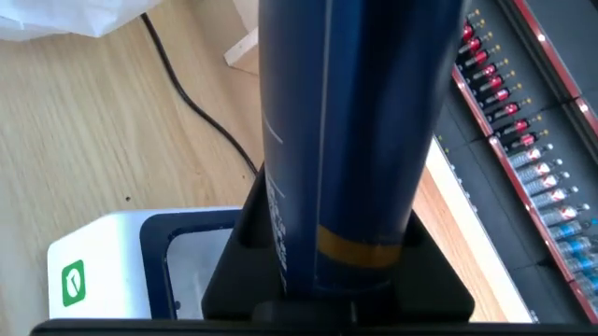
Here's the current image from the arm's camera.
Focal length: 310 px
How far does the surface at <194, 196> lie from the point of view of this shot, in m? around 0.275m
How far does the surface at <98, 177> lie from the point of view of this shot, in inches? around 8.2in
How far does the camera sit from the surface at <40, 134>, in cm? around 19.1cm
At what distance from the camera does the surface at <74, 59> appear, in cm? around 23.3cm
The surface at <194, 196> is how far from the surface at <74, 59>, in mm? around 143mm
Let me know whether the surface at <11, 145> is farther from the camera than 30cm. no
